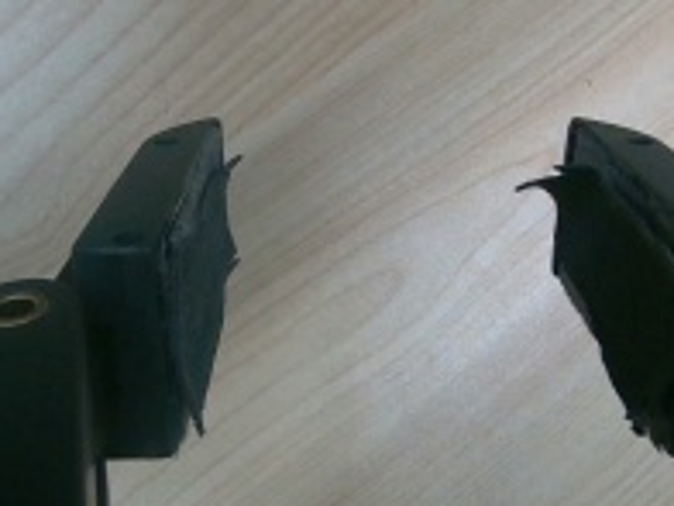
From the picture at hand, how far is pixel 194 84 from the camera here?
16.9 cm

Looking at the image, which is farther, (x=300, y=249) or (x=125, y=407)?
(x=300, y=249)

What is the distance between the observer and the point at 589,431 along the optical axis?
183mm

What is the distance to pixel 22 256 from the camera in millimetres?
164

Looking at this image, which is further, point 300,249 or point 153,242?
point 300,249

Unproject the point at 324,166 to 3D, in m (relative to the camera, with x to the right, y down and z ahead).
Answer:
(-0.003, -0.020, 0.174)

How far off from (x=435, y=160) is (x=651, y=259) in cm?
9.3

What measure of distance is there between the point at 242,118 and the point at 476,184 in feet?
0.189

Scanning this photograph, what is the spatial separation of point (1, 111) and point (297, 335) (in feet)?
0.271

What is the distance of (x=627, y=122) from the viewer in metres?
0.184

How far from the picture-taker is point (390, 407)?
0.579ft

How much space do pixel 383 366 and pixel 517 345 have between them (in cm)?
3.3

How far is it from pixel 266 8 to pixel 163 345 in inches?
4.38

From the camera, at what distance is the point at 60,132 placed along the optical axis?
16.5 cm

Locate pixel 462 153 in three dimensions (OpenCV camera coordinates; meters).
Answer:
(0.030, -0.024, 0.178)

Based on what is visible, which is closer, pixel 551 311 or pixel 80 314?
pixel 80 314

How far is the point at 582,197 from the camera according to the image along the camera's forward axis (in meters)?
0.108

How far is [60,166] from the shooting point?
0.165 m

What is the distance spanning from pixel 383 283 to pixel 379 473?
4.3 centimetres

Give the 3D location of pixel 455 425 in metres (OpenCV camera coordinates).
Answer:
(0.028, 0.040, 0.179)

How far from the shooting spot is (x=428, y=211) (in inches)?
6.98
